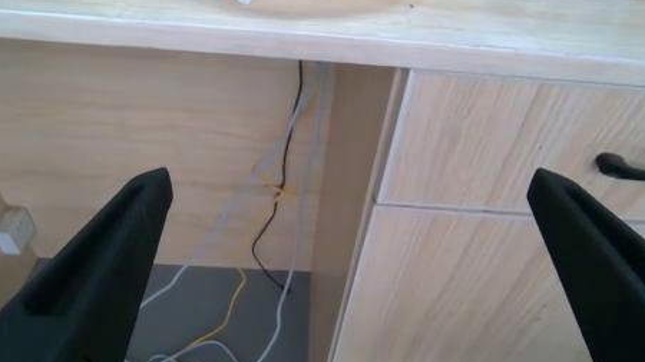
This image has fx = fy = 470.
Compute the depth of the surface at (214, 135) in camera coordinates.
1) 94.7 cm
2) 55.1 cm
1
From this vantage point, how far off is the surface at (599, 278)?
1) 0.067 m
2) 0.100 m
2
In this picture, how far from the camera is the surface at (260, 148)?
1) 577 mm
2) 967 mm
2
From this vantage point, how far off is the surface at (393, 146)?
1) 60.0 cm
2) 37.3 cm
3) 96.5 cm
2
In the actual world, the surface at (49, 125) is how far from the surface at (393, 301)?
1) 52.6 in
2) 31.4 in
2
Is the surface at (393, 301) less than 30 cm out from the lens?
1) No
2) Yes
1
